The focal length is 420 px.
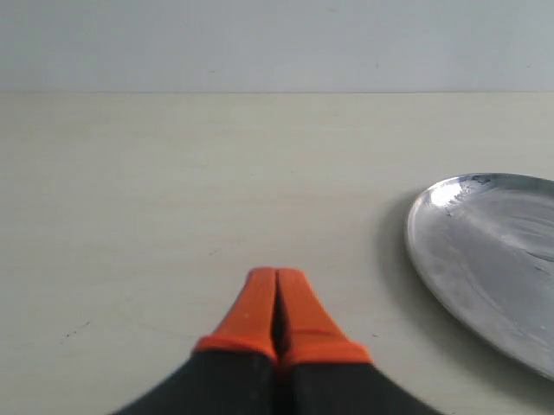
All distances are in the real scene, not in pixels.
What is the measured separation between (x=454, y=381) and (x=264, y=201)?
22.7cm

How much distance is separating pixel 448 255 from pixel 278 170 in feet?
0.651

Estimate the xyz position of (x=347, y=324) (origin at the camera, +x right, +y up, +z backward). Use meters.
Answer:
(0.053, -0.100, -0.314)

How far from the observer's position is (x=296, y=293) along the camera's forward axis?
0.100m

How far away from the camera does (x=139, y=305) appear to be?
0.321m

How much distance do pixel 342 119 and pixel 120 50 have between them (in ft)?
1.064

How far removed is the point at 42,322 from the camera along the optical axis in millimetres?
307

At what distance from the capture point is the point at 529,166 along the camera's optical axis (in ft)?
1.667

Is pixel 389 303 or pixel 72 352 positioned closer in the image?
pixel 72 352

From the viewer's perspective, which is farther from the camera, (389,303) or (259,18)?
(259,18)

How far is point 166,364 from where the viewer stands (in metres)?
0.283

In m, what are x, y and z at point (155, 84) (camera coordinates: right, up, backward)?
(-0.178, 0.154, -0.635)

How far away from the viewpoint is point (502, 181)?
459 millimetres

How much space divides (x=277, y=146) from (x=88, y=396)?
33.8cm

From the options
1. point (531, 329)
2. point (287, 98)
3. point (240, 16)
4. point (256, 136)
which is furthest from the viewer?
point (287, 98)

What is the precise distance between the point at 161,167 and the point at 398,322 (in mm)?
298

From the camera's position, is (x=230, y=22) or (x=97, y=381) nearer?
(x=97, y=381)

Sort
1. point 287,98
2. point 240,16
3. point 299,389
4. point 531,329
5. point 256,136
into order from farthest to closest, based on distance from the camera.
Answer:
point 287,98 → point 240,16 → point 256,136 → point 531,329 → point 299,389

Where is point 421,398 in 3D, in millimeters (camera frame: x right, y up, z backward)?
(92, -132, -271)

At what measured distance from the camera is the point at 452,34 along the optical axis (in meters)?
0.634

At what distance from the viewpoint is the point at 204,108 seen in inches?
23.92

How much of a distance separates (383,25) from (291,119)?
195mm

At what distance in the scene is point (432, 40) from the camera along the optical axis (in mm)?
637
